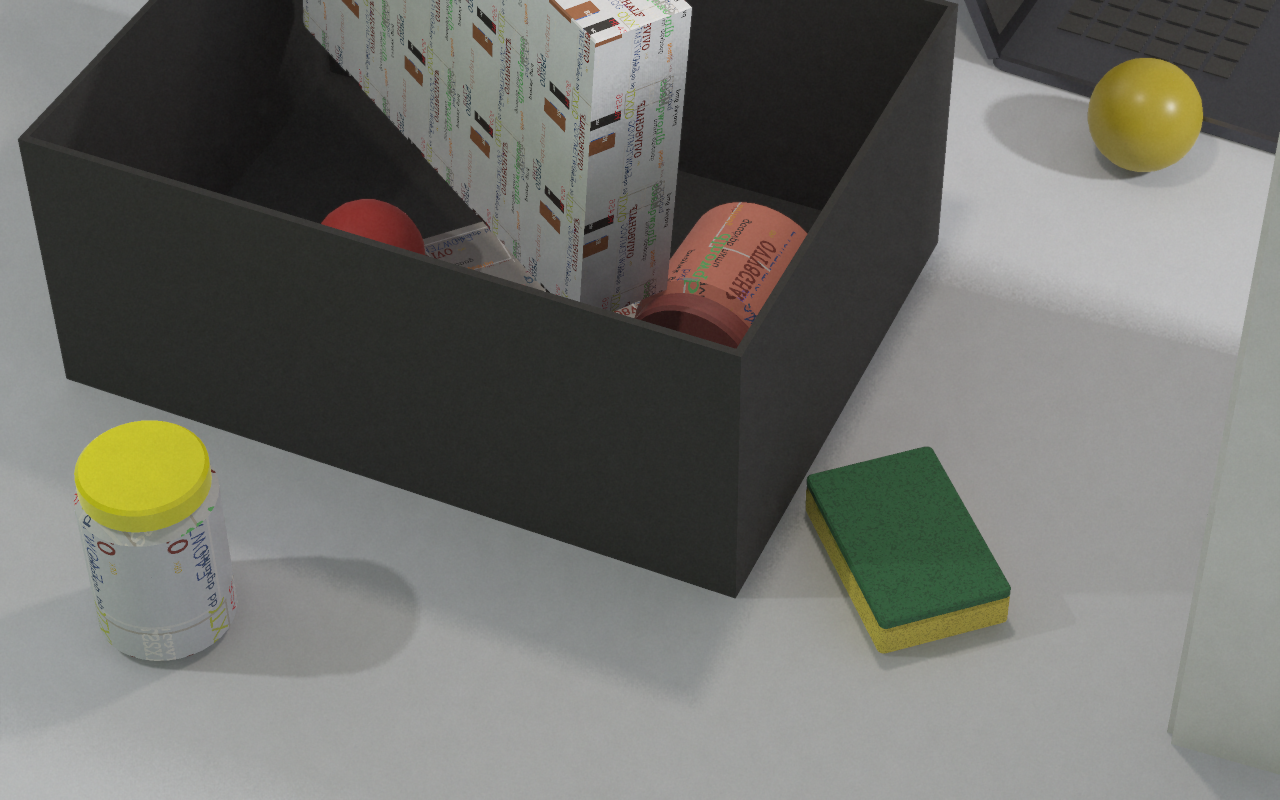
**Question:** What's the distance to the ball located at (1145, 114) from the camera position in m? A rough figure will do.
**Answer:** 1.7 metres

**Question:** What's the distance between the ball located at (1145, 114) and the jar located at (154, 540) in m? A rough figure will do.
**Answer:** 0.6 metres

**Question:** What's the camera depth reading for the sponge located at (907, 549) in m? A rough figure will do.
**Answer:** 1.5 metres

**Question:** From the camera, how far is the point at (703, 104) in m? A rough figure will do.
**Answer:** 1.7 metres

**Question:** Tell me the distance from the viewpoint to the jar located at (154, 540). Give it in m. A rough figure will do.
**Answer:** 1.4 metres

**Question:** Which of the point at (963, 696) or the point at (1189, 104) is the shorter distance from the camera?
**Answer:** the point at (963, 696)

